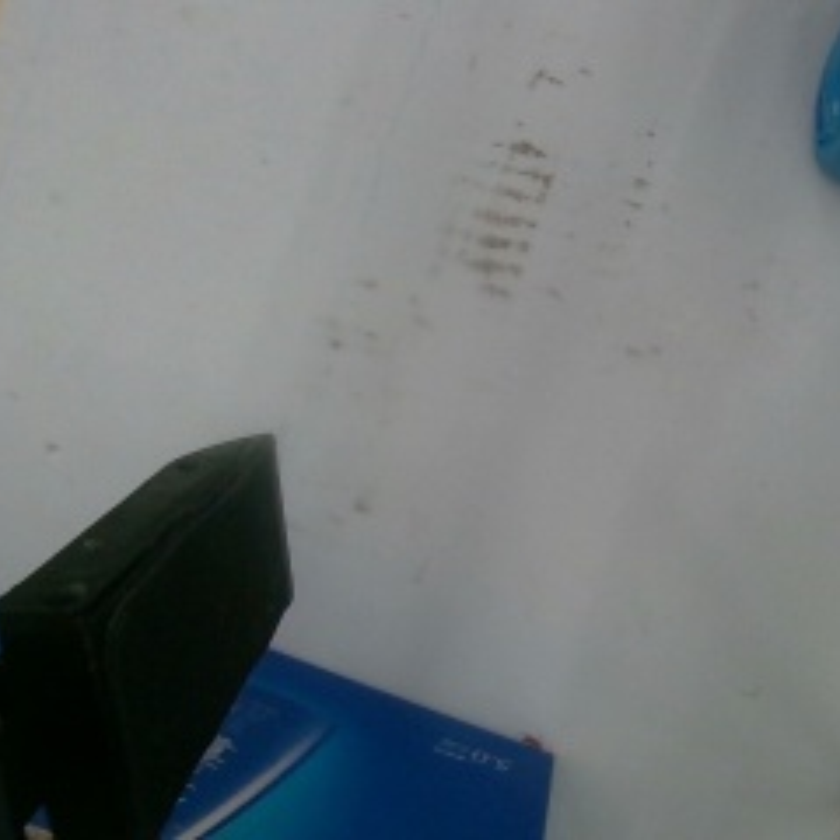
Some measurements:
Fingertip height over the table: 23 centimetres
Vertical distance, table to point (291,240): 0 centimetres
